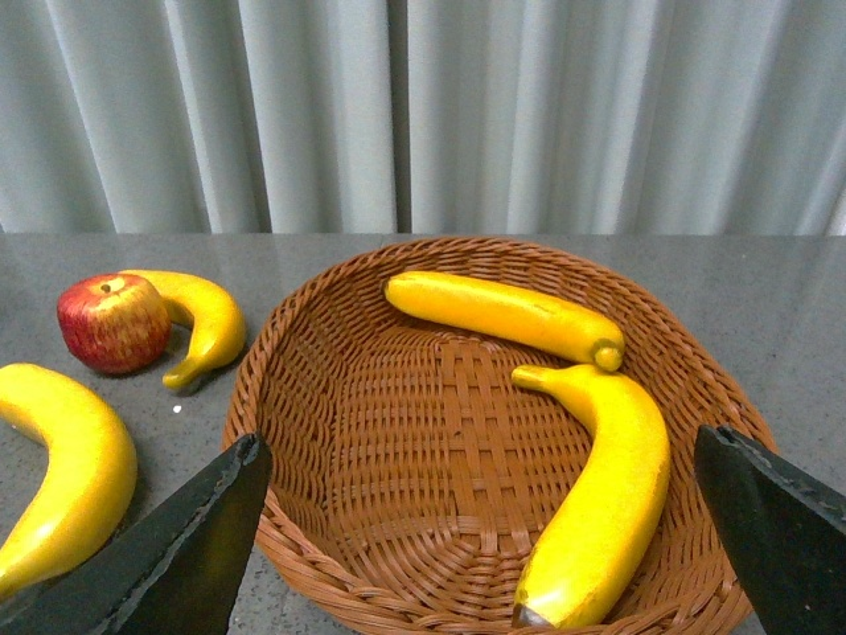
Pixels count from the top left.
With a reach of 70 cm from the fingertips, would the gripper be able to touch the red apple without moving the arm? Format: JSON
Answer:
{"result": true}
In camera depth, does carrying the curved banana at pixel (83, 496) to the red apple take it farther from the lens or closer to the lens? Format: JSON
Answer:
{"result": "farther"}
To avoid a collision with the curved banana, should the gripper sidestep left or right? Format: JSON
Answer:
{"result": "right"}
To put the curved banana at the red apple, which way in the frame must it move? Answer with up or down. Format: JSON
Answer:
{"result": "up"}
